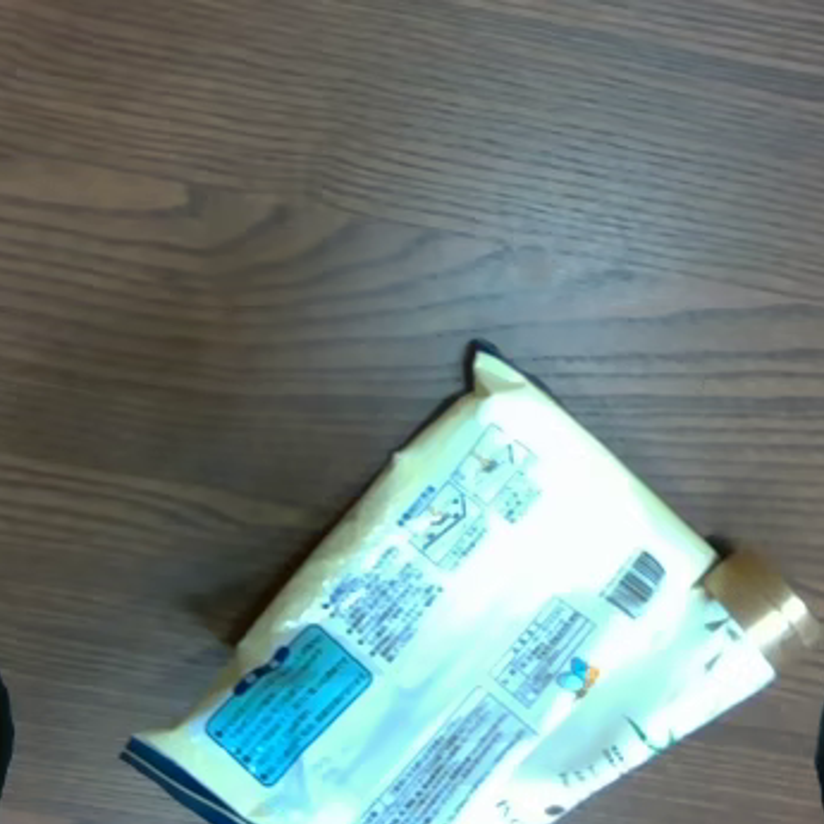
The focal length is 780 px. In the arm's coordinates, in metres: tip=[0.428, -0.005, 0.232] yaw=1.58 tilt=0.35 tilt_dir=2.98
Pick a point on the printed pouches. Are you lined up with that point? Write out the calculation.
Printed pouches: at (474, 624)
Going straight down, the gripper lands at: (365, 446)
Gap right in the picture ≈ 0.043 m
Gap up in the picture ≈ -0.066 m
Picture right, in the arm's axes = (cos(yaw), sin(yaw)) = (cos(1.58), sin(1.58)) = (-0.009, 1.000)
Picture up, in the arm's axes = (-sin(yaw), cos(yaw)) = (-1.000, -0.009)
Move = gap right * picture right + gap up * picture up = 0.043 * (-0.009, 1.000) + (-0.066) * (-1.000, -0.009) = (0.066, 0.044) m
Target = tip + move = (0.428, -0.005) + (0.066, 0.044) = (0.494, 0.039) m
Length of the move = sqrt(0.066^2 + 0.044^2) = 0.079 m
Lined up (within 0.02 m)? 0.079 >= 0.02, so no
